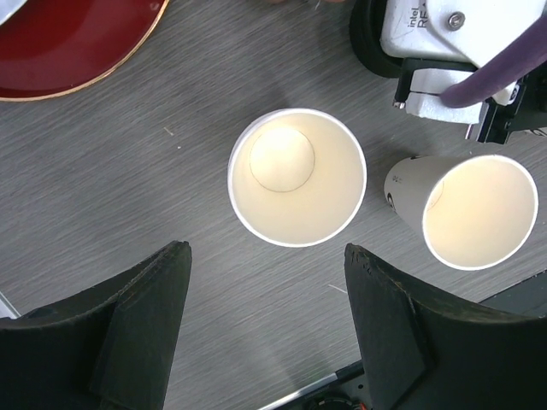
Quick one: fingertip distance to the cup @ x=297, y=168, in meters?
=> Roughly 0.183m.
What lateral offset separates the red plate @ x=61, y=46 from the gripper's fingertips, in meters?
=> 0.182m left.
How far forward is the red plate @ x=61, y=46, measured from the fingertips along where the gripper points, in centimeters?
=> Roughly 21.6cm.
